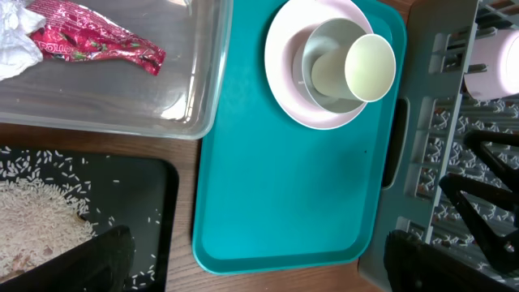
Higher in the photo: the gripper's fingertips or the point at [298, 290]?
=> the gripper's fingertips
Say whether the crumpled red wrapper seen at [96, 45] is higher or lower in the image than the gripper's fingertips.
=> higher
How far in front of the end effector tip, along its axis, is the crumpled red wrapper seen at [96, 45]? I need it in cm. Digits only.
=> 20.1
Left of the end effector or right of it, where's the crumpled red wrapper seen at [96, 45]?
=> left
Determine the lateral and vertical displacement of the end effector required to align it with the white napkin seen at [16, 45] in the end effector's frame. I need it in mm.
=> left 206 and up 52
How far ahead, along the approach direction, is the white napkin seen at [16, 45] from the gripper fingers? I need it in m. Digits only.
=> 0.166
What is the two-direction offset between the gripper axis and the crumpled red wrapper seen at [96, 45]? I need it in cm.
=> left 15.9 and up 4.9
